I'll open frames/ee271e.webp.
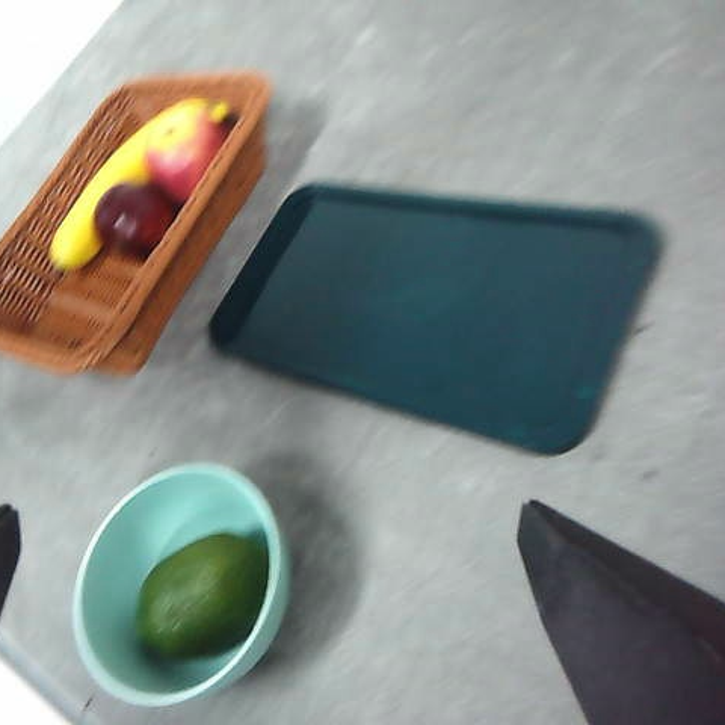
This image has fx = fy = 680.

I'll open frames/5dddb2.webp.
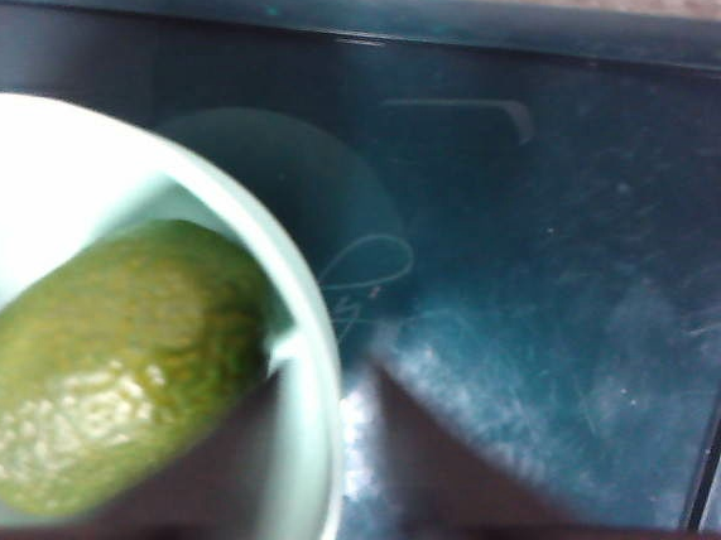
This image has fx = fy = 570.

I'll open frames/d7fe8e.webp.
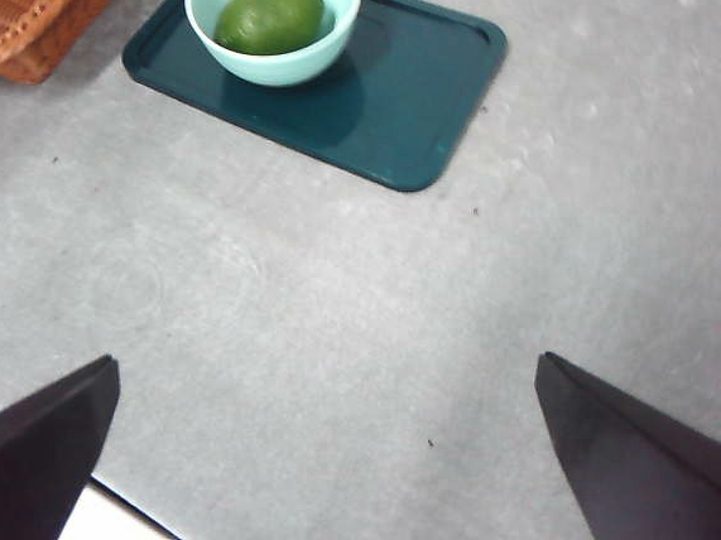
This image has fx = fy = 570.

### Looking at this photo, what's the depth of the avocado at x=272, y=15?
approx. 383 mm

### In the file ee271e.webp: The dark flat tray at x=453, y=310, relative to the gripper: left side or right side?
right

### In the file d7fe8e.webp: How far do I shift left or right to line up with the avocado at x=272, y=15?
left 37 mm

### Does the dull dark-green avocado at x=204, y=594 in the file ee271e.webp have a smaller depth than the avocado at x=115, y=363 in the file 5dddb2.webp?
no

